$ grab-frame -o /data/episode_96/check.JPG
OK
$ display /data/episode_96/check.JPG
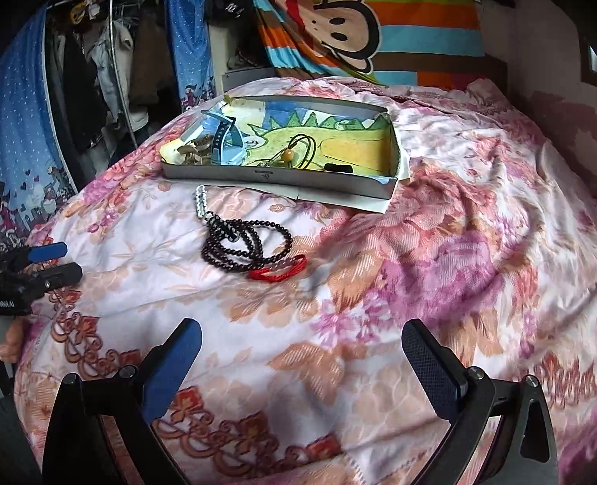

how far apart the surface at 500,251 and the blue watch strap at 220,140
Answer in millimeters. 380 mm
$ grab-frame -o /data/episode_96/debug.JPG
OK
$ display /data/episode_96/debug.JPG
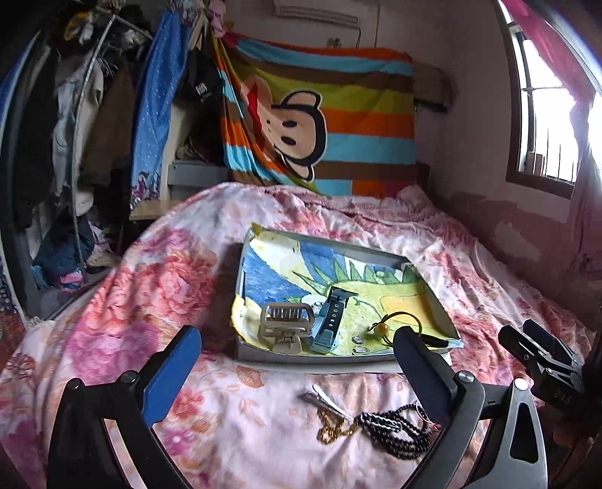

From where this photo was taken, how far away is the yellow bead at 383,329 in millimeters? 299 mm
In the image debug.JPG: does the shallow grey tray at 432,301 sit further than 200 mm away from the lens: yep
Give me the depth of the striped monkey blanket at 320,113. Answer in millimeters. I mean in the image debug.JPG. 1356 mm
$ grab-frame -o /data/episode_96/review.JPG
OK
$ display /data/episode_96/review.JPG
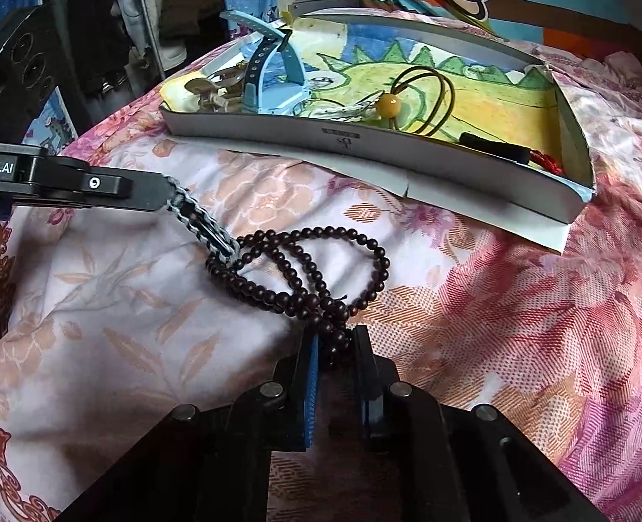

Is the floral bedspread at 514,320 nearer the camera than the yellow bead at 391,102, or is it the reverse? the floral bedspread
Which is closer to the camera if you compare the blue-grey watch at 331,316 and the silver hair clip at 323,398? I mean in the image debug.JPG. the silver hair clip
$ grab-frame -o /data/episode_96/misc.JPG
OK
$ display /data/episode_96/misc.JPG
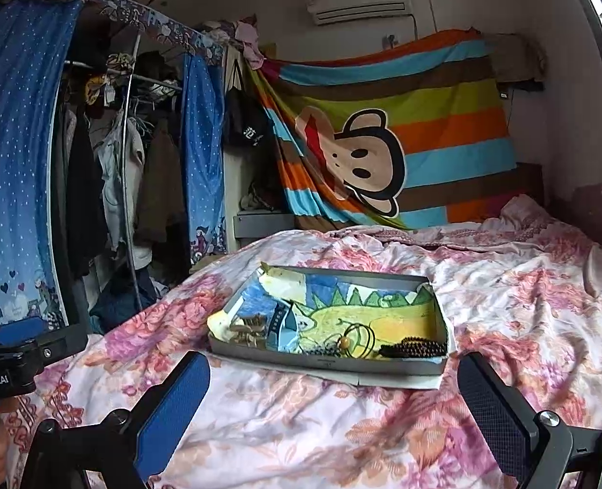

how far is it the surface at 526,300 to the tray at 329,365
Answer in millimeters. 512 mm
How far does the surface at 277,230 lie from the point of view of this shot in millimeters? 1572 mm
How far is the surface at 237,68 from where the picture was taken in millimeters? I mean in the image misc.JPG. 1569 mm
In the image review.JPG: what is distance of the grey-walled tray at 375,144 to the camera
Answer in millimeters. 156 mm
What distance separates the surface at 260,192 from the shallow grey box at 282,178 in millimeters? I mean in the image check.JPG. 35 mm
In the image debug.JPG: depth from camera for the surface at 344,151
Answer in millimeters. 1503 mm
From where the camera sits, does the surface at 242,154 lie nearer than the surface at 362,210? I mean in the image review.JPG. nope
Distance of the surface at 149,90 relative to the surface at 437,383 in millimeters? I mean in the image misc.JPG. 1561 mm
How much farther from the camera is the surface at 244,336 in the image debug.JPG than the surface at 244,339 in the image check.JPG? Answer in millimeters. 87 mm
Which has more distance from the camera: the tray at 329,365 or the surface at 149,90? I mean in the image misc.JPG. the surface at 149,90
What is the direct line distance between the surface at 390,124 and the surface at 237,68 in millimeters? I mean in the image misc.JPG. 1003 mm
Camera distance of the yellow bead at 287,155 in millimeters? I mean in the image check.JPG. 311 mm
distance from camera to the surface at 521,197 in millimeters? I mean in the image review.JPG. 135 mm
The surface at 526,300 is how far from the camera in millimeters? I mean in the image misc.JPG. 532 mm
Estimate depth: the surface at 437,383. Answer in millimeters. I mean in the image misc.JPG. 328 mm
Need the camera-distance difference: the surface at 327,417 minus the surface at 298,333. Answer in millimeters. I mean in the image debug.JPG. -57 mm
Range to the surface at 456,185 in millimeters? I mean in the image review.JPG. 156 mm
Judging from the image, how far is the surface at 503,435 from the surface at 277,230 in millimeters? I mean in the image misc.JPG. 1533 mm
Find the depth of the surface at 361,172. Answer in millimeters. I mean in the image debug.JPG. 1564 mm
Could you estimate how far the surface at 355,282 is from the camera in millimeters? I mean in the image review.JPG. 141 mm
